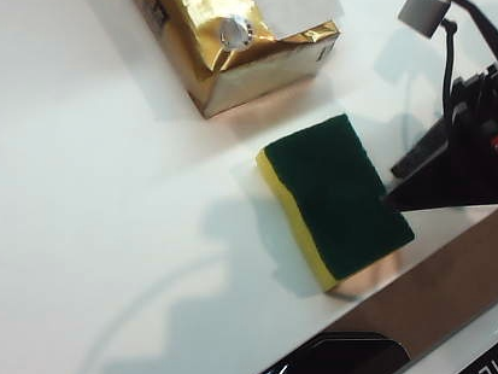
**need distance the tissue pack @ x=204, y=19 to the sponge @ x=320, y=171
Use inches.**
4.7 in

**What is the longest measurement of the sponge? Use inches.**
4.0 in

**How far away does the tissue pack sit from the point where this was shot? Use inches.**
13.4 in

**How wide should I open the fingers to get around the sponge? Use inches.**
2.7 in

